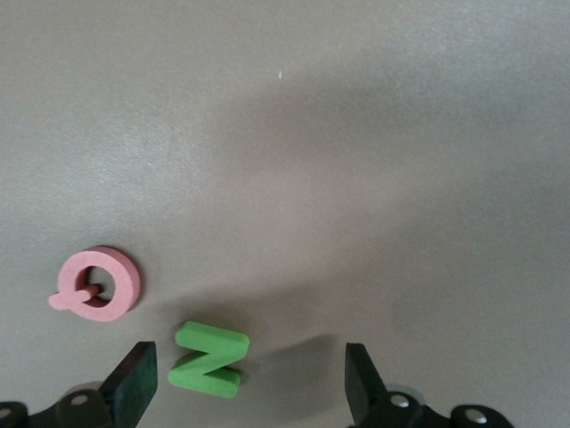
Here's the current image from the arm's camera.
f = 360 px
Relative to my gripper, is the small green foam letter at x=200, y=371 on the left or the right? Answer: Left
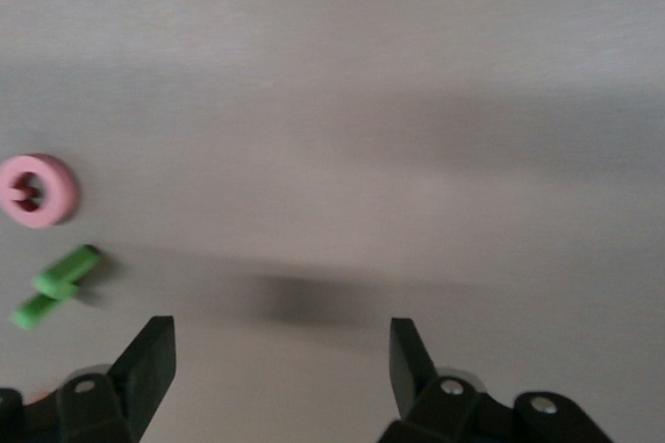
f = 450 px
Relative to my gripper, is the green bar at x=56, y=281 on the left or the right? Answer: Left
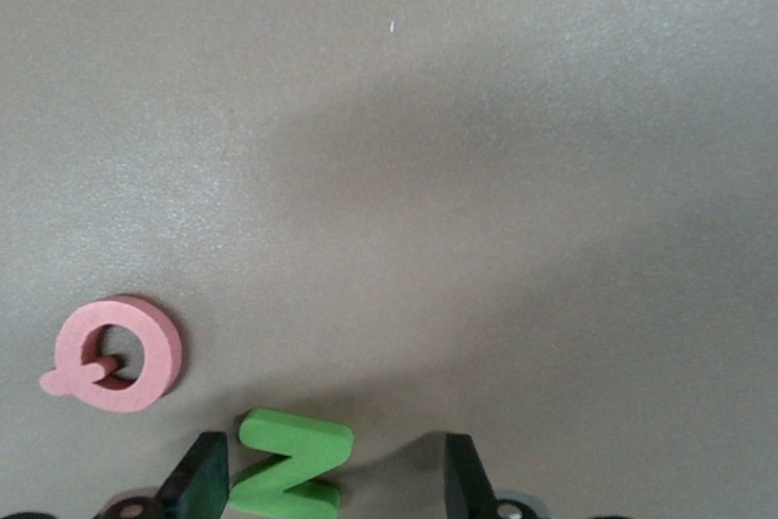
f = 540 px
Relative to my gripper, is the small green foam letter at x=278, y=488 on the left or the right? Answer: Left
